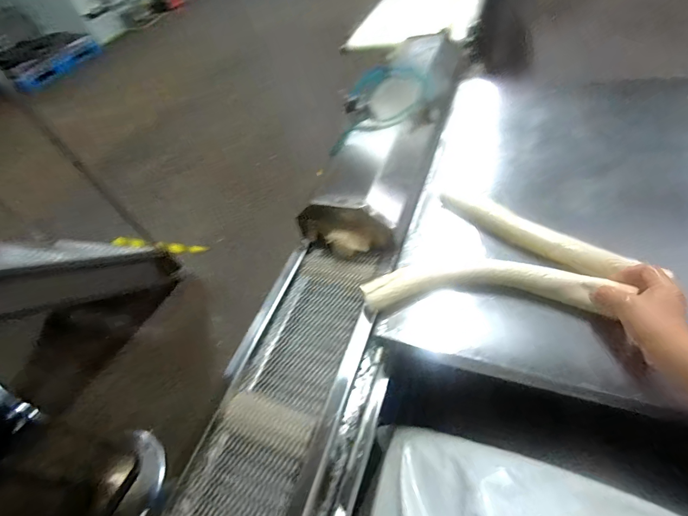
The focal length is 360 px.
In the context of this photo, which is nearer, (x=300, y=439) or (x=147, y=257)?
(x=300, y=439)

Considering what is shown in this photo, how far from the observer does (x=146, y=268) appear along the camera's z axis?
5.811 feet

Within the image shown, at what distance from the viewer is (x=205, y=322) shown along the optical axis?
1.84m

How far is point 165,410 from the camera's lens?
1610mm

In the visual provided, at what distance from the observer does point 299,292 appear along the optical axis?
68.8 cm

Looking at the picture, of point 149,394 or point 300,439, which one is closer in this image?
point 300,439

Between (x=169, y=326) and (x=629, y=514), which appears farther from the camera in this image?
(x=169, y=326)

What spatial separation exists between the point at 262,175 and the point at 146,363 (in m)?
1.47

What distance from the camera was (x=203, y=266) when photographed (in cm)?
192.1

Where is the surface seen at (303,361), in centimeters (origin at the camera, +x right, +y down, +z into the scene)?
(-6.8, 17.1, 59.2)

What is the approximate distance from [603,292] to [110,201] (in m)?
1.82

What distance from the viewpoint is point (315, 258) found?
72.2 centimetres

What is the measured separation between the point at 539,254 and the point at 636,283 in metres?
0.13

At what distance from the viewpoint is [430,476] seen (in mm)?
572

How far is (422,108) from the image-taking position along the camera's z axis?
0.84 m

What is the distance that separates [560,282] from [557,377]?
0.434 ft

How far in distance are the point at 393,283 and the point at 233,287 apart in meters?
1.54

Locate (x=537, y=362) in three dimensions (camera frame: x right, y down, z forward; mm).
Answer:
(269, 146, 499)

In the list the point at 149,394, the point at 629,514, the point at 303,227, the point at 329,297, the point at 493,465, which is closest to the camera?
the point at 629,514

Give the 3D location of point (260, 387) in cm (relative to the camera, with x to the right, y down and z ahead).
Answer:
(-13.5, 20.8, 57.4)

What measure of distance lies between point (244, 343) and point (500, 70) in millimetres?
2148

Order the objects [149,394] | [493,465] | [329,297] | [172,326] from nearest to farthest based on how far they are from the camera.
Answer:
[493,465]
[329,297]
[149,394]
[172,326]

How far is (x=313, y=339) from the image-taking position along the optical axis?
0.61 metres
